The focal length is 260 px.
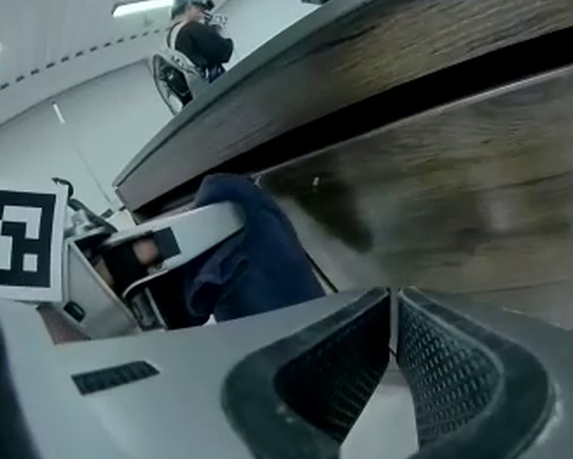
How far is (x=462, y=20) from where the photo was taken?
8.9 cm

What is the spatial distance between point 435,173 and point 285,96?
0.127 m

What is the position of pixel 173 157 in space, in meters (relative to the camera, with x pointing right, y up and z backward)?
(-0.139, 0.079, -0.326)

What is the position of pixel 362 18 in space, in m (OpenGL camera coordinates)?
(0.035, 0.122, -0.119)

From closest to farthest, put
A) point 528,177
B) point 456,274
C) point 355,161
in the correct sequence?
point 528,177 → point 355,161 → point 456,274

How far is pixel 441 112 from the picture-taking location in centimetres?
13.4

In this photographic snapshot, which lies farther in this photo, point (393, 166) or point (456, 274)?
point (456, 274)

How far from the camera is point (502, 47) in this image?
0.086m

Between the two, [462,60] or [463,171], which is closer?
[462,60]

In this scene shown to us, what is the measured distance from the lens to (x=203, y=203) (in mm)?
228

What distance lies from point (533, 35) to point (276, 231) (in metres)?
0.238

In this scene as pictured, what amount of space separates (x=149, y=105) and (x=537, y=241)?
17.340 ft

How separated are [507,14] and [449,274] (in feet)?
0.753

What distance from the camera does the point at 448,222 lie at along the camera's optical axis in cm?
18.9

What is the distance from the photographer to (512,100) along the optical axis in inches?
4.04

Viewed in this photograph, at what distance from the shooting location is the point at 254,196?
0.235 metres

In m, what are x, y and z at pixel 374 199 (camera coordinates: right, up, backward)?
(0.072, 0.023, -0.213)

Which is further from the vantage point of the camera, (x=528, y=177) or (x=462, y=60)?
(x=528, y=177)

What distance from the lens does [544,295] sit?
0.615 ft

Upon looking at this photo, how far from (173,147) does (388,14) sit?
27.5 cm

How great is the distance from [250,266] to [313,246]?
0.317ft

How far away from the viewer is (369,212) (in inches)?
8.88

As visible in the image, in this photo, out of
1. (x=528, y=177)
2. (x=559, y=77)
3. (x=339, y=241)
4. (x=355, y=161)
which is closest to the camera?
(x=559, y=77)
